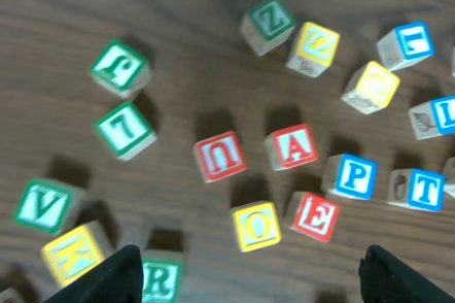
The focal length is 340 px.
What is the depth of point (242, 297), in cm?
26.3
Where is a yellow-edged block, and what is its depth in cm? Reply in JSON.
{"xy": [80, 248], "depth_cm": 22.0}
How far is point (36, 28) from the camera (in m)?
0.26
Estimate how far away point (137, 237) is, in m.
0.26
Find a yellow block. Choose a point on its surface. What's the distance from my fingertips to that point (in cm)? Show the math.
Where the fingertips would meet: at (246, 265), depth ≈ 9.5 cm
Yellow block: at (254, 219), depth ≈ 24.2 cm
Ahead = object depth - fingertip depth = 24.2 - 9.5 = 14.7 cm
Right of the fingertips ≈ 0.5 cm
Down from the fingertips ≈ 1.9 cm
Total distance = √(ahead² + right² + down²) = √(14.7² + 0.5² + 1.9²) = 14.8 cm
